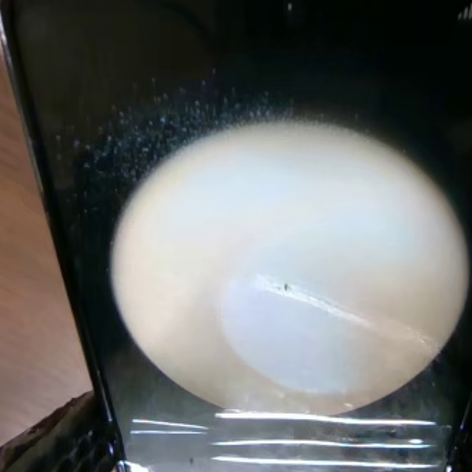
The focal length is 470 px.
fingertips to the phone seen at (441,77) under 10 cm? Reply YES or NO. YES
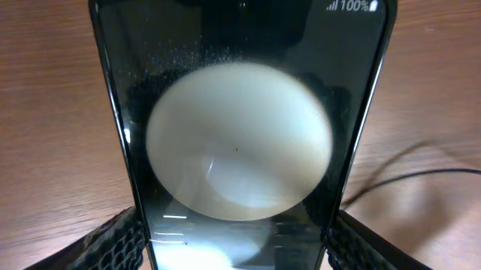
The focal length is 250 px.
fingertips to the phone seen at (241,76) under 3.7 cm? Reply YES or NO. NO
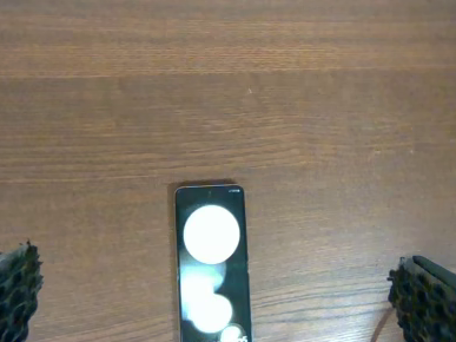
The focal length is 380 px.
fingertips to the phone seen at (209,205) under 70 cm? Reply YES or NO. YES
